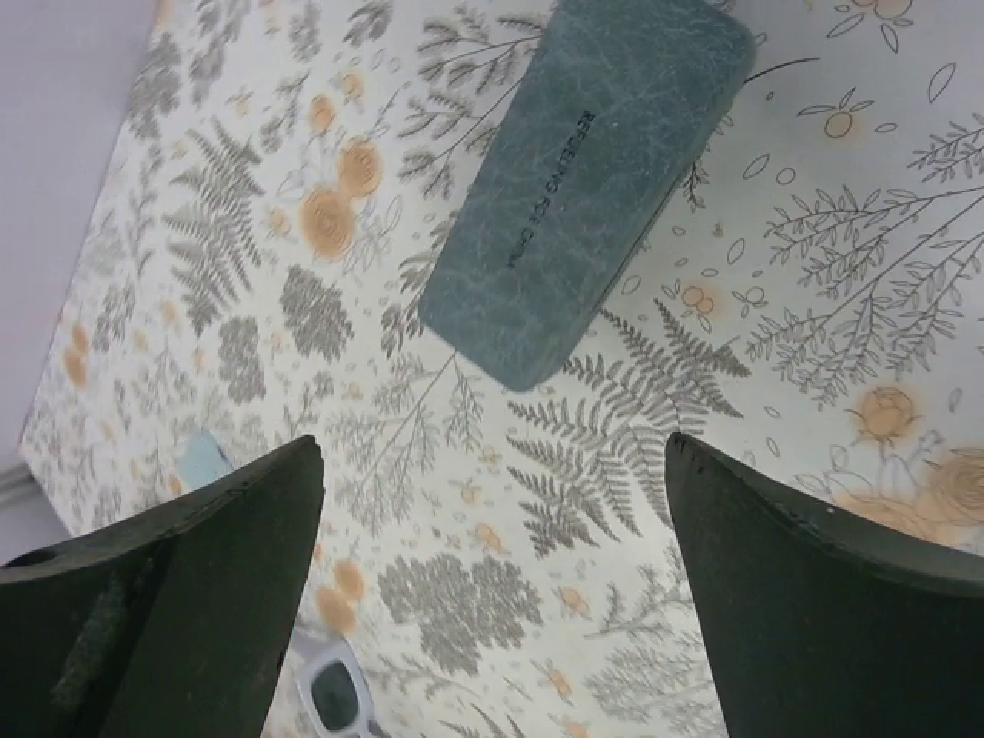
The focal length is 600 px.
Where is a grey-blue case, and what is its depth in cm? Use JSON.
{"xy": [626, 91], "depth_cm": 20.6}
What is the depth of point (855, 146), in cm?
20.7
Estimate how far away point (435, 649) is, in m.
0.40
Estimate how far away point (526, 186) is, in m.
0.23
